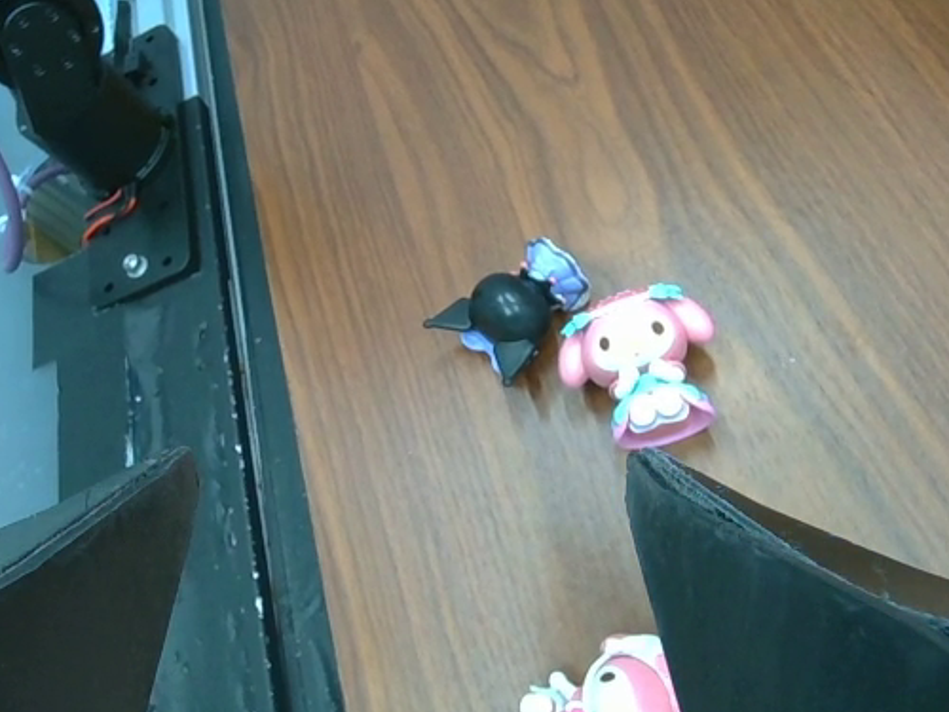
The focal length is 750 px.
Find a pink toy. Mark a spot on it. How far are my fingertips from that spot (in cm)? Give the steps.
Where the fingertips would meet: at (406, 462), depth ≈ 14.9 cm
Pink toy: at (629, 342), depth ≈ 27.1 cm
Forward = object depth - fingertip depth = 27.1 - 14.9 = 12.2 cm
Right of the fingertips ≈ 8.0 cm
Down from the fingertips ≈ -2.9 cm
Distance = √(forward² + right² + down²) = √(12.2² + 8.0² + (-2.9)²) = 14.9 cm
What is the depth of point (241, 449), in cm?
36.3
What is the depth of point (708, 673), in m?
0.107
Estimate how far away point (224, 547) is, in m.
0.345
